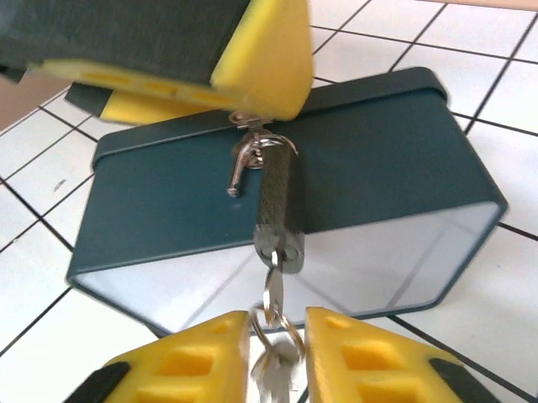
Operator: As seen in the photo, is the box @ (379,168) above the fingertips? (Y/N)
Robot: Y
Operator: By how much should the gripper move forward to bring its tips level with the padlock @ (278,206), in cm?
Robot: 2.0
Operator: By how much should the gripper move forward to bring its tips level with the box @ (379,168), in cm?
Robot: 4.9
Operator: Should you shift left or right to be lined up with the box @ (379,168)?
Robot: right
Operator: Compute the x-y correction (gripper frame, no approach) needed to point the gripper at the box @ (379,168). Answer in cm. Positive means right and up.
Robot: 3.9, 2.9
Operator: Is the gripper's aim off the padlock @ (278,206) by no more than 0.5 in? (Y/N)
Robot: N
